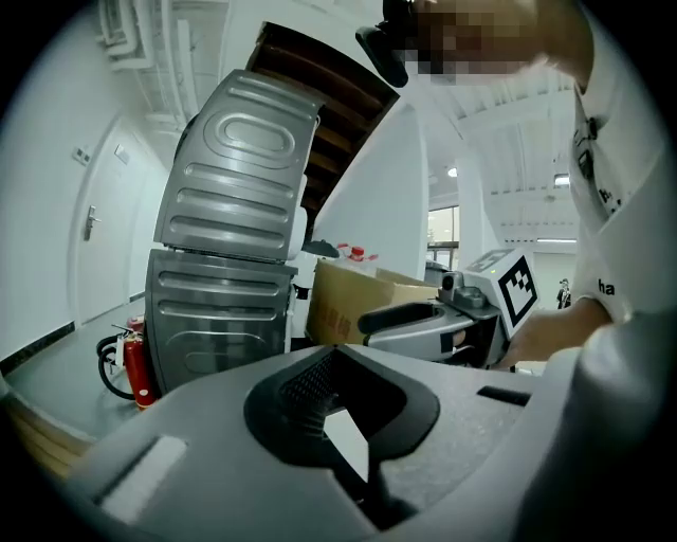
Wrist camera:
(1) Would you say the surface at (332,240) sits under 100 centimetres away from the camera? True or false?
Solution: False.
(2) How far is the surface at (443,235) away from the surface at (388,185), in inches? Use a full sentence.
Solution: The estimated distance from the surface at (388,185) to the surface at (443,235) is 197.4 inches.
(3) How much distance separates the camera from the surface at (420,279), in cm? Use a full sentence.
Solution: Relative to the camera, the surface at (420,279) sits at a depth of 101.2 centimetres.
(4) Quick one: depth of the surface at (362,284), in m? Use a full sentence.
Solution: In this image, the depth of the surface at (362,284) is roughly 0.597 metres.
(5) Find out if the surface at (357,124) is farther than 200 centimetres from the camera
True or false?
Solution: False.
